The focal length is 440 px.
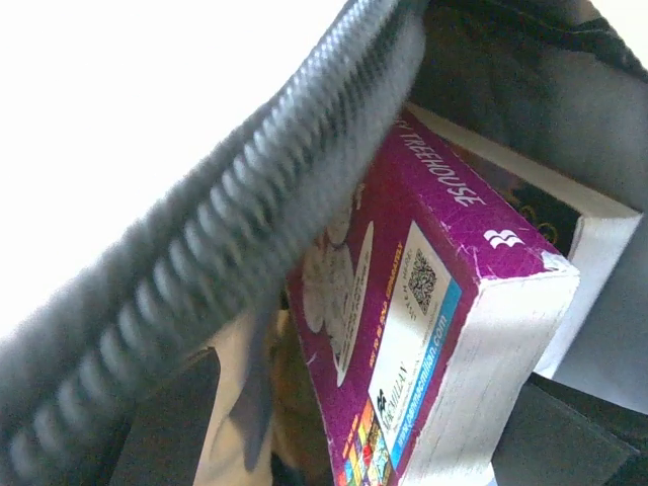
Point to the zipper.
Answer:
(247,201)

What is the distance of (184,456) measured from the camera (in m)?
0.11

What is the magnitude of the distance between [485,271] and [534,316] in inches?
0.62

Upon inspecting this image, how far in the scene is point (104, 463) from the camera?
78 millimetres

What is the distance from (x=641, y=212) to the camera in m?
0.13

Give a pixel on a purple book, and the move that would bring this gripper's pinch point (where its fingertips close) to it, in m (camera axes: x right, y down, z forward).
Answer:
(399, 304), offset (0.013, -0.022, -0.034)

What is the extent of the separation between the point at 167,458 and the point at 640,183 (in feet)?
0.51

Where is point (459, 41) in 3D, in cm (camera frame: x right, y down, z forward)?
(5.4, -8.1, 17.3)

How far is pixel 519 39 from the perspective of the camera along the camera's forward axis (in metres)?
0.15

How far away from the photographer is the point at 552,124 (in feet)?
0.49

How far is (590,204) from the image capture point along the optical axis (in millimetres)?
130

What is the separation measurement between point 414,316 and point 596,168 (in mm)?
89

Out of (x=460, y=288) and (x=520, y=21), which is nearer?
(x=460, y=288)

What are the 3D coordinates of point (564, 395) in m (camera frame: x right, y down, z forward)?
(0.052, 0.033, 0.091)

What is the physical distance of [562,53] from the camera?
0.14 m

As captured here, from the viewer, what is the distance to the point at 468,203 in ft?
0.34

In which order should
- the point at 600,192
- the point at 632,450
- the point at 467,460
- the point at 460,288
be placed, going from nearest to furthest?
the point at 632,450 → the point at 460,288 → the point at 467,460 → the point at 600,192

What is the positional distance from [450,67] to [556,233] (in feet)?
0.29

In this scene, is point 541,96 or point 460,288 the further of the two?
point 541,96
